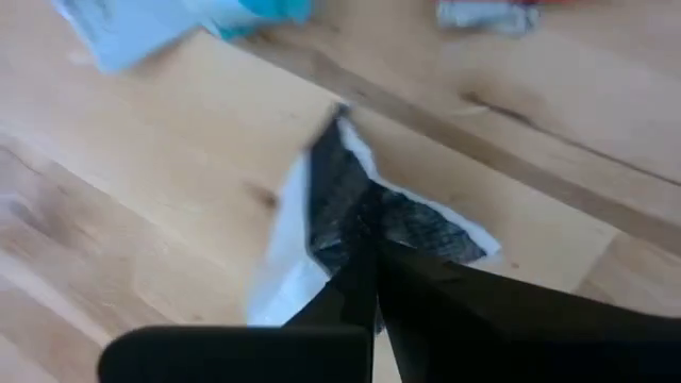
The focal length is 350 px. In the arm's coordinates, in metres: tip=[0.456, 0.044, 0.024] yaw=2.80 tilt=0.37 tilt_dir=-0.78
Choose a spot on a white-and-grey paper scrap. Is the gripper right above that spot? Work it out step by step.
White-and-grey paper scrap: pixel (318, 229)
Where the gripper would land: (390, 231)
Gap right in the image ≈ -0.020 m
Gap up in the image ≈ 0.006 m
Image right, in the arm's axes = (cos(yaw), sin(yaw)) = (cos(2.80), sin(2.80)) = (-0.942, 0.335)
Image up, in the arm's axes = (-sin(yaw), cos(yaw)) = (-0.335, -0.942)
Move = gap right * image right + gap up * image up = -0.020 * (-0.942, 0.335) + 0.006 * (-0.335, -0.942) = (0.017, -0.012) m
New position = tip + move = (0.456, 0.044) + (0.017, -0.012) = (0.473, 0.032) m
Distance to move = sqrt(0.017^2 + (-0.012)^2) = 0.021 m
Lined up (within 0.02 m)? 0.021 >= 0.02, so no
